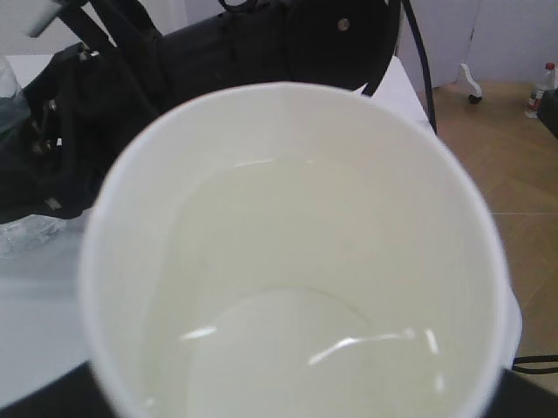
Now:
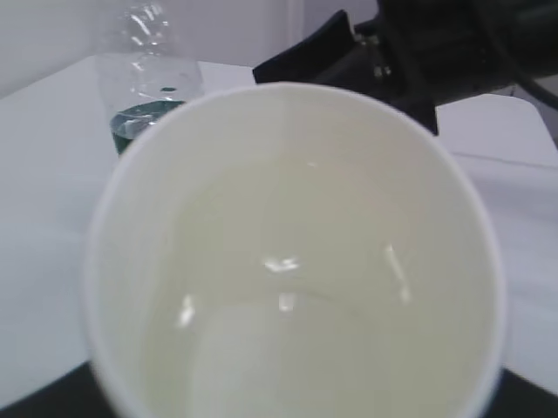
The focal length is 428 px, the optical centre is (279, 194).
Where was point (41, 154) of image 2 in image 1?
out of view
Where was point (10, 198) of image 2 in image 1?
out of view
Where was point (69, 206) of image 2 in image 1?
out of view
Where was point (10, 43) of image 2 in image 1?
out of view
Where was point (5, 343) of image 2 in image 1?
out of view
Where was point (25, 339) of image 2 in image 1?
out of view
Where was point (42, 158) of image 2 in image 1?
out of view
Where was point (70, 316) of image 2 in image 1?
out of view
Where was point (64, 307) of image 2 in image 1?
out of view
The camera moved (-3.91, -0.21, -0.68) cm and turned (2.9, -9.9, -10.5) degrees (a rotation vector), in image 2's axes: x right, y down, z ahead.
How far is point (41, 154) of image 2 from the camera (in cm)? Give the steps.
In image 1: out of view, so can't triangulate
Estimated depth ~ 39.2 cm
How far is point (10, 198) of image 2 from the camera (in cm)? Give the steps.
In image 1: out of view, so can't triangulate
Estimated depth ~ 33.7 cm
